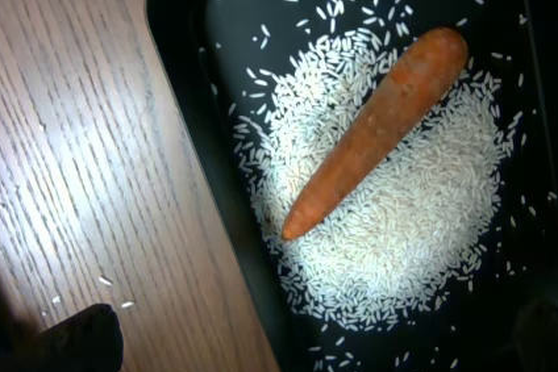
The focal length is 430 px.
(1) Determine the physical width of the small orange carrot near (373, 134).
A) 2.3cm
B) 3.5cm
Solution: A
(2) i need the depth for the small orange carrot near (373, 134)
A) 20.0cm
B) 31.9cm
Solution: A
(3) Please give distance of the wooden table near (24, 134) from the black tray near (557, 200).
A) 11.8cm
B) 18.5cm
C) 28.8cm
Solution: C
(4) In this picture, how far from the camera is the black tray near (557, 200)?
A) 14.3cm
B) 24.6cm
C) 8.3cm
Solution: B
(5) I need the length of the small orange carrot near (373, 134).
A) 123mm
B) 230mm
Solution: A
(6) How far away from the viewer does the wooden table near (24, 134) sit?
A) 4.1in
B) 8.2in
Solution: B
